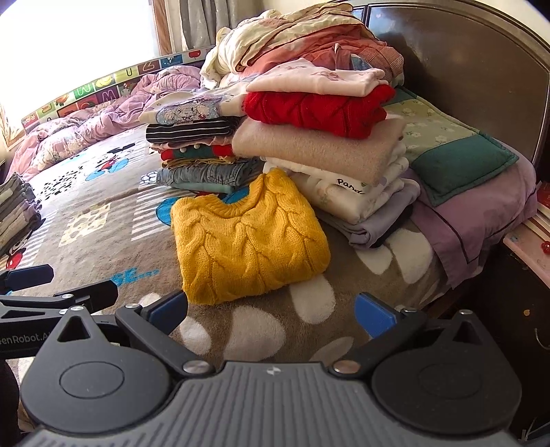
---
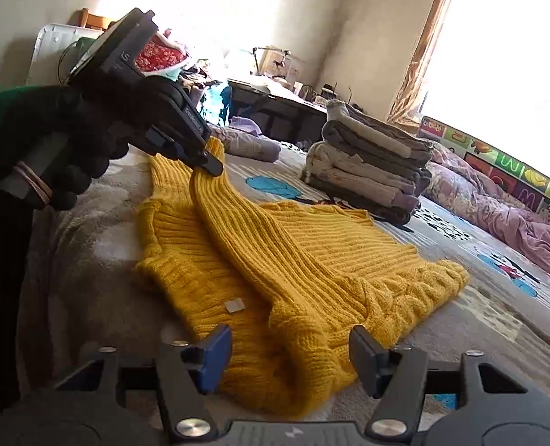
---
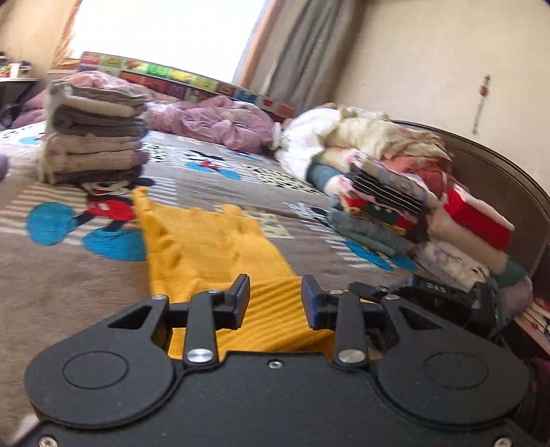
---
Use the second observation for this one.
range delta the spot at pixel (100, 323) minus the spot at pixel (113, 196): -0.129 m
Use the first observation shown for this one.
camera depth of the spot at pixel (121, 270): 0.373 m
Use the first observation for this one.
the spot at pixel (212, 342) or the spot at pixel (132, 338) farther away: the spot at pixel (212, 342)
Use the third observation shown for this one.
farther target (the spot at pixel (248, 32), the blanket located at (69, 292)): the spot at pixel (248, 32)
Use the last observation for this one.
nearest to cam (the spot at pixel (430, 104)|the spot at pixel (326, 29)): the spot at pixel (430, 104)
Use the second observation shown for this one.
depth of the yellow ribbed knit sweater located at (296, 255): 0.254 m
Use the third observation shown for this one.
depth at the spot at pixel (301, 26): 1.585 m
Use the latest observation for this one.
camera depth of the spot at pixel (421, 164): 0.864 m
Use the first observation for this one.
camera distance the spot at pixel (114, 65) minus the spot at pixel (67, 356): 1.301 m
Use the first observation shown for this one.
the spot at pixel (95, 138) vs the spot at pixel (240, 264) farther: the spot at pixel (95, 138)
